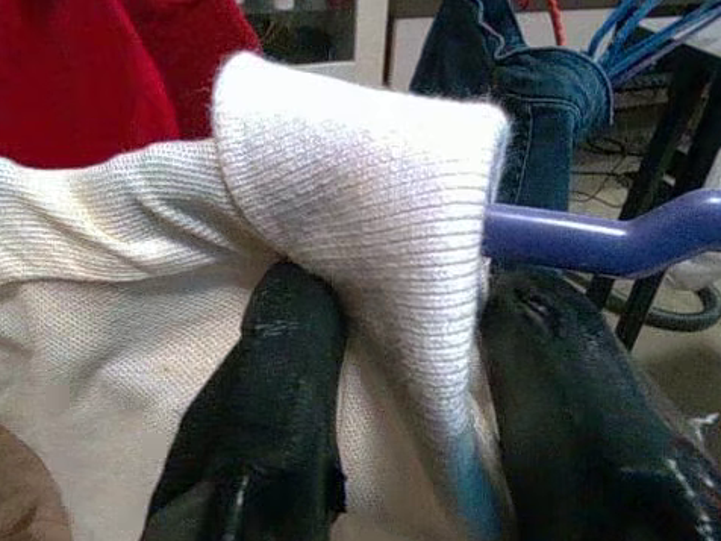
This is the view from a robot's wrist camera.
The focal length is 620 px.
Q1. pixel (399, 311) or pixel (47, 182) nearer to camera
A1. pixel (399, 311)

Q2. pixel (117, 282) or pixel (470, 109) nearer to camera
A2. pixel (470, 109)

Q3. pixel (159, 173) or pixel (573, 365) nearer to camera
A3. pixel (573, 365)

